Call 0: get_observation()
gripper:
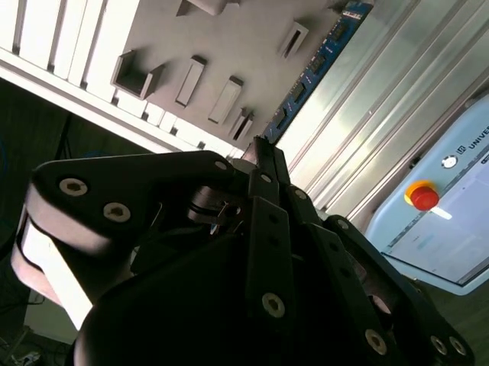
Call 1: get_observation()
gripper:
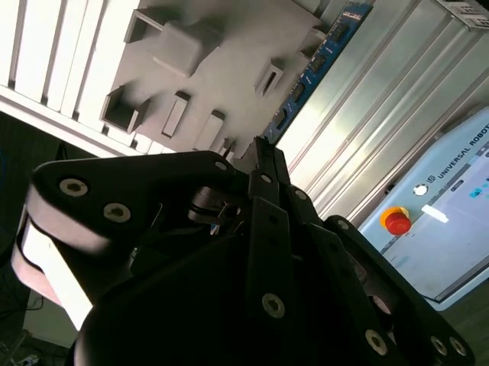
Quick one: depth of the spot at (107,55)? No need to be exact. 0.34 m
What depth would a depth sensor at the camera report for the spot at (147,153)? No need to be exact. 0.41 m
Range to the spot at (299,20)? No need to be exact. 0.31 m
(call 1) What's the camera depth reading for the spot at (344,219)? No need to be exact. 0.13 m
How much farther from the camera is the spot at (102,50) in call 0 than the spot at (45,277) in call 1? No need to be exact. 0.25 m
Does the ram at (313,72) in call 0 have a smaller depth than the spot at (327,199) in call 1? Yep
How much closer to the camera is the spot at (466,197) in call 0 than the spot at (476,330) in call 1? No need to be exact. 1.54 m
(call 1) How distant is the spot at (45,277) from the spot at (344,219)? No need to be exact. 0.11 m
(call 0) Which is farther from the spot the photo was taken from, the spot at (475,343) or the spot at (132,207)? The spot at (475,343)
